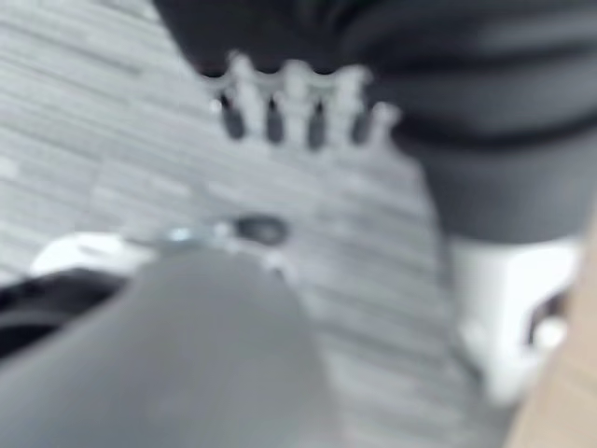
Of pixel (161, 171) and pixel (571, 132), which sits deeper in the scene? Format: JSON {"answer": "pixel (161, 171)"}
What's the camera's distance to pixel (468, 233) (cm)? Format: JSON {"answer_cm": 13.8}
Pixel (571, 132) to pixel (468, 233), how far (cm)? Format: JSON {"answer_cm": 5.7}
